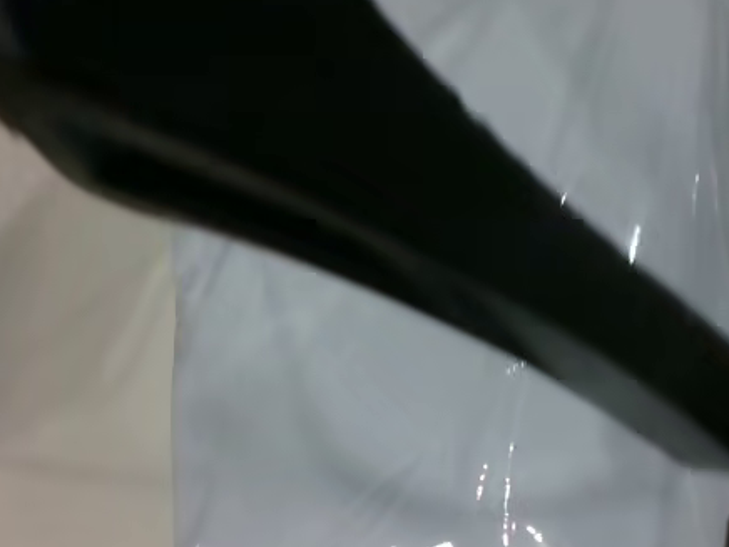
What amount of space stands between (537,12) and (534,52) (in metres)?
0.011

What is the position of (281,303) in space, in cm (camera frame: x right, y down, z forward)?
(-2.3, 0.9, 28.8)

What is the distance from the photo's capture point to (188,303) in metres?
0.322

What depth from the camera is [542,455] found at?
211 mm

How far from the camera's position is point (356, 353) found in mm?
261

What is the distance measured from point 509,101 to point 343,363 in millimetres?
78

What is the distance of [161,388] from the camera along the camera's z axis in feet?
1.048

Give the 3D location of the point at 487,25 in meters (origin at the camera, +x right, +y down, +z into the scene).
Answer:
(0.031, -0.063, 0.261)

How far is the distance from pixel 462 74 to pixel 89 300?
17.2 centimetres

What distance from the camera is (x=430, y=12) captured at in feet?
0.914

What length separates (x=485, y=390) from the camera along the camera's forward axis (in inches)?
8.92

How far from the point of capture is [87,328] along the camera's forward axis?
0.362 m

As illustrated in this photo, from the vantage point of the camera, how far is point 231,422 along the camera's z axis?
0.949 ft

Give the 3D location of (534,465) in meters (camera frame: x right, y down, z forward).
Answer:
(0.036, 0.041, 0.211)

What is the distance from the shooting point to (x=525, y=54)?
0.248 metres
